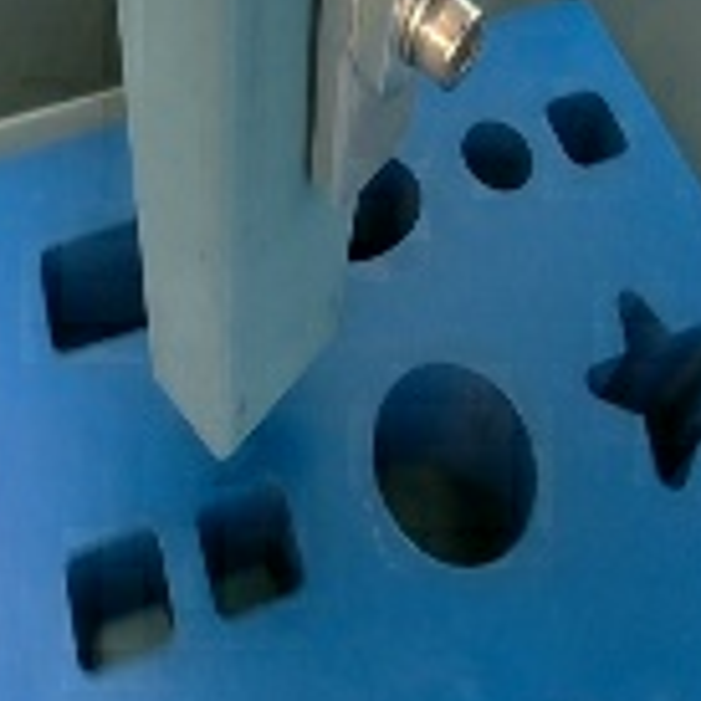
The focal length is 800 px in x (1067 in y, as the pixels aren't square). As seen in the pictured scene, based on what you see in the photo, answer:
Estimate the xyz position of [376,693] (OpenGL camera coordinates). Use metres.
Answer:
(0.005, -0.059, -0.192)

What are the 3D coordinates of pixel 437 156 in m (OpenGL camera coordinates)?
(0.027, 0.047, -0.256)

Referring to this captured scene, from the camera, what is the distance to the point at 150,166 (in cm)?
14.2

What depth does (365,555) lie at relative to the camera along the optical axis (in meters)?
0.203

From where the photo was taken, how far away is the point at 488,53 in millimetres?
277

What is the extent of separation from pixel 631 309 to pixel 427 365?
0.066m

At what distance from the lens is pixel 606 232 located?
0.830 feet

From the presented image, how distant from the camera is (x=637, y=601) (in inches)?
8.24

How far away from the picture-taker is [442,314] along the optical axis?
0.233 meters

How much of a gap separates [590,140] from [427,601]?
5.69 inches

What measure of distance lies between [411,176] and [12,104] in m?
0.163

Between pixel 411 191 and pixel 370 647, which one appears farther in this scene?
pixel 411 191

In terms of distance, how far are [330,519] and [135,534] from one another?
0.049 metres

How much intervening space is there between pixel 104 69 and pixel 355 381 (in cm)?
16.2

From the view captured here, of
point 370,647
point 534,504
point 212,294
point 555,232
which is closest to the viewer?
point 212,294

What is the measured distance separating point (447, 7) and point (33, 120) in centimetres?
23.9

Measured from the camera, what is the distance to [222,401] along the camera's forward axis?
0.176m

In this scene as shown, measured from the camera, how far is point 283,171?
14.0cm

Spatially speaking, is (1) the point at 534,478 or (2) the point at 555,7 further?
(2) the point at 555,7

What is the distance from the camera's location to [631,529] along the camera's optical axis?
21.6 cm

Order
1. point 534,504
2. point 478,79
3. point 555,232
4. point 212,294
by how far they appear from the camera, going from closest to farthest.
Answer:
point 212,294 → point 534,504 → point 555,232 → point 478,79

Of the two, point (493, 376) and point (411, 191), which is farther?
point (411, 191)

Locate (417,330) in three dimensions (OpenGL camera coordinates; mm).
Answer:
(18, 5, -231)
